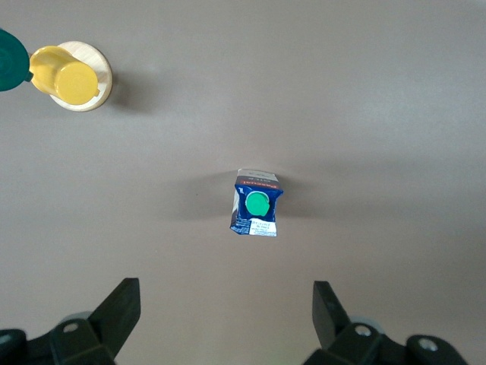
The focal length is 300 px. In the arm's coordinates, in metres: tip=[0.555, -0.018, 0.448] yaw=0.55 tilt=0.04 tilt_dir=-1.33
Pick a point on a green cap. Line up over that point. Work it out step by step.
Green cap: pixel (257, 201)
Spot straight below the gripper: (240, 206)
Offset right in the image ≈ 0.022 m
Offset up in the image ≈ 0.008 m
Image right, in the arm's axes = (cos(yaw), sin(yaw)) = (cos(0.55), sin(0.55)) = (0.853, 0.523)
Image up, in the arm's axes = (-sin(yaw), cos(yaw)) = (-0.523, 0.853)
Move = offset right × image right + offset up × image up = 0.022 × (0.853, 0.523) + 0.008 × (-0.523, 0.853) = (0.015, 0.018) m
Target = tip + move = (0.555, -0.018) + (0.015, 0.018) = (0.570, 0.000) m
Length of the move = √(0.015² + 0.018²) = 0.023 m
Lined up before the move (within 0.02 m)? 0.023 ≥ 0.02, so no
